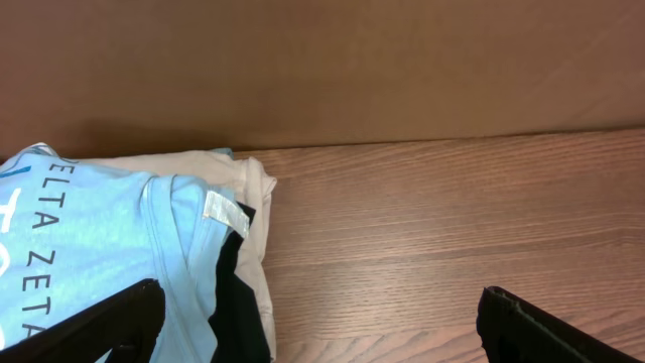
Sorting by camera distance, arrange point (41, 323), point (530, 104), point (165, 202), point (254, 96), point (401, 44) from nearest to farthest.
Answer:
point (41, 323)
point (165, 202)
point (401, 44)
point (254, 96)
point (530, 104)

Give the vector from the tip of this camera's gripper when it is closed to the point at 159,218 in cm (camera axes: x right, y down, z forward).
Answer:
(-12.6, -0.6, 15.8)

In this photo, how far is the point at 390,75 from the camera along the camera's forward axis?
0.327 meters

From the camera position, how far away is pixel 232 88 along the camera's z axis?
0.330 meters

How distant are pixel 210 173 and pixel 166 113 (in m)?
0.081

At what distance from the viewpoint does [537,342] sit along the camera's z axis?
0.230 feet

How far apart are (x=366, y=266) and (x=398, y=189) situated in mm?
118

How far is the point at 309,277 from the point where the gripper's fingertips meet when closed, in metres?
0.329

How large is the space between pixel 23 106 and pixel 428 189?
1.579ft

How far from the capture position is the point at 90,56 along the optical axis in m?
0.272

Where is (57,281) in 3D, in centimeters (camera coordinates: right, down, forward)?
(-17.2, 6.4, 20.9)

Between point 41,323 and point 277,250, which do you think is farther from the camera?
point 277,250

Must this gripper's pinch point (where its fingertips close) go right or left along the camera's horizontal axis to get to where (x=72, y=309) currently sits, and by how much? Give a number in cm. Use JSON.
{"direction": "left", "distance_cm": 15.9}

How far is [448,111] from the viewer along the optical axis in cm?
40.8

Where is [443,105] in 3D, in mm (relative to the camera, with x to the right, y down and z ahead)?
(144, -93, 393)

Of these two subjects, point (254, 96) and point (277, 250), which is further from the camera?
point (277, 250)

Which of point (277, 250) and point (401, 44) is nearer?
point (401, 44)

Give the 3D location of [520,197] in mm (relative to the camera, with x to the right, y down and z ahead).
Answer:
(282, 21, 466)

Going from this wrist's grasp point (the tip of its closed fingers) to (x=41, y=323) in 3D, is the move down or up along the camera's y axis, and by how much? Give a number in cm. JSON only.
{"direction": "down", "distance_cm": 5.3}

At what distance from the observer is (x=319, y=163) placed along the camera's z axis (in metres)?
0.470

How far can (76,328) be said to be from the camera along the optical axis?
0.210 feet

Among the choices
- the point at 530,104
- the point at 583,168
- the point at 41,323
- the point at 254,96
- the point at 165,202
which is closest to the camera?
the point at 41,323

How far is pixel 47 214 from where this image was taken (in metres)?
0.225

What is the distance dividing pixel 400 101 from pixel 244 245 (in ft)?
0.777

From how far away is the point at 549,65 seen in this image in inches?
13.20

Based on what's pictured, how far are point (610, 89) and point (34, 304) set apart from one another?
59.8 centimetres

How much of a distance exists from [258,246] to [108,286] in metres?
0.164
